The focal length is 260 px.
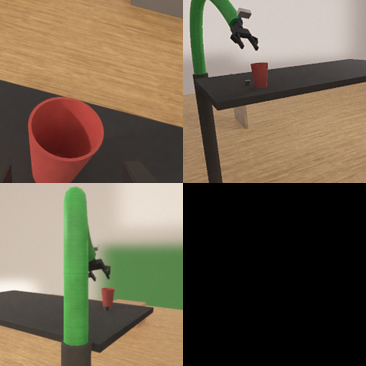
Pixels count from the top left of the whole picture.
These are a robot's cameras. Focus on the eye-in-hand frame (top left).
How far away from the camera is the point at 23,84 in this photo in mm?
1645

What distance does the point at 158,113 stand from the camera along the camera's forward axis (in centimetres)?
176.6

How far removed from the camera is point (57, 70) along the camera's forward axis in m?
1.807

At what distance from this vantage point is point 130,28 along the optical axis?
7.806 feet

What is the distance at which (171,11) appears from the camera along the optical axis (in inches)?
105.50

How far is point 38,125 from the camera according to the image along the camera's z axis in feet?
0.903

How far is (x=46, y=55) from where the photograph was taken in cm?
188.3

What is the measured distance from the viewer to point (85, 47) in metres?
2.053
